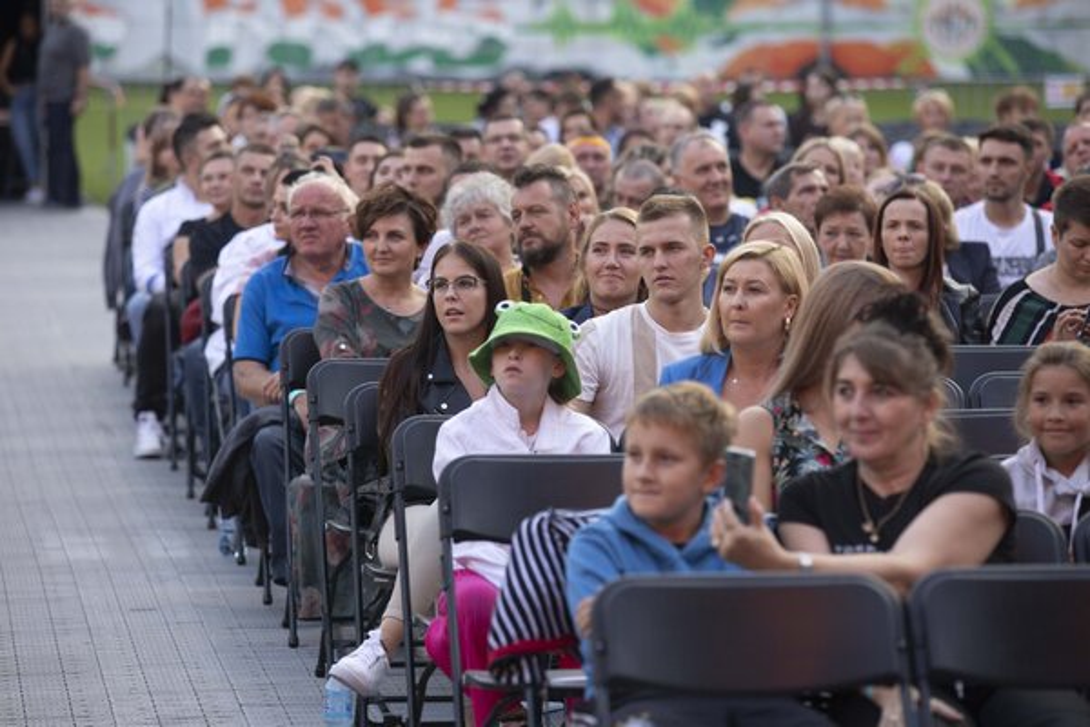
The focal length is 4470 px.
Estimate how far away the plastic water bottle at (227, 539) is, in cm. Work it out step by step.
Opposite edges: (229, 517), (224, 555)
Actual size ≈ 17.0 cm
Apparent size = √((229 − 224)² + (555 − 517)²) = 38 px
Depth = focal length × actual size ÷ apparent size = 4470 × 17.0 ÷ 38 = 1999.7 cm
